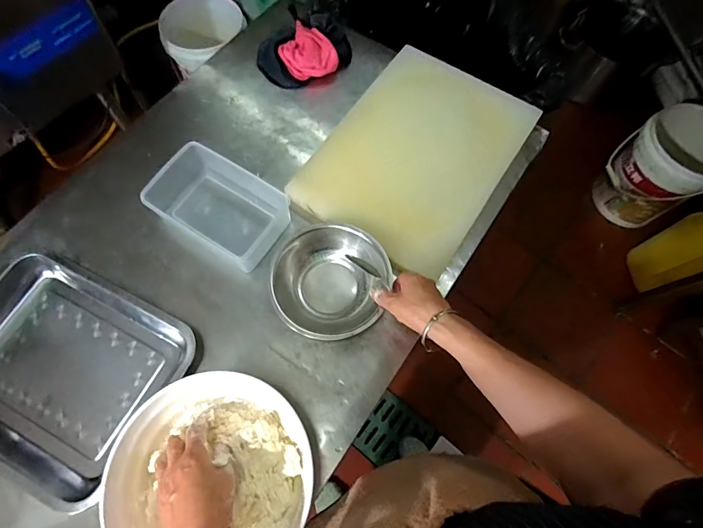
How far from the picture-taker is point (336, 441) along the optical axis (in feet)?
1.697

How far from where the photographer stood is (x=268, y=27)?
2.644 ft

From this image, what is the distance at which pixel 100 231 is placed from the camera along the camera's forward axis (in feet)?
1.968

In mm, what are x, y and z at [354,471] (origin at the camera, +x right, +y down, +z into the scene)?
(7, 615, 1176)

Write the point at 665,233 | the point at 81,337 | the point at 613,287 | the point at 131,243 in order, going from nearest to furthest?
the point at 81,337 → the point at 131,243 → the point at 665,233 → the point at 613,287

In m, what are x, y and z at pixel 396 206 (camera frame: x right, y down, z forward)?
(0.069, -0.090, 0.619)

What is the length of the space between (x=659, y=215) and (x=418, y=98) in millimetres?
1119

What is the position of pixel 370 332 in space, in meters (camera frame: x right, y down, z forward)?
(0.026, 0.097, 0.565)

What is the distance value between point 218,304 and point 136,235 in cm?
17.9

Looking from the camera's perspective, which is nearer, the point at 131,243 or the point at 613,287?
the point at 131,243

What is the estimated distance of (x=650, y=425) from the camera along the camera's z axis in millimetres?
1319

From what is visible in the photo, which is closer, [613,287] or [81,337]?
[81,337]

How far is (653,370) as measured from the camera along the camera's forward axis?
129.8 cm

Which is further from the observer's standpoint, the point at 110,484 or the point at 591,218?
the point at 591,218

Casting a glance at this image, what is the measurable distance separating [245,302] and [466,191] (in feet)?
1.249

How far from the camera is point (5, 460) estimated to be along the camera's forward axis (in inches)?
18.56

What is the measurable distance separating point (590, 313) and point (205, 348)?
55.42 inches

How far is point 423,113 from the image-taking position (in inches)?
25.89

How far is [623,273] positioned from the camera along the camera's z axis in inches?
56.81

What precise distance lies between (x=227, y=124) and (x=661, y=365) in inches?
57.32

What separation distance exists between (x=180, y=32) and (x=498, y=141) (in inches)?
54.10

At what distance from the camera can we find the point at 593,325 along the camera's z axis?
1.440 metres

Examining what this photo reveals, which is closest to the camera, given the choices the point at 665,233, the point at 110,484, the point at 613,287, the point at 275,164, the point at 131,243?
the point at 110,484
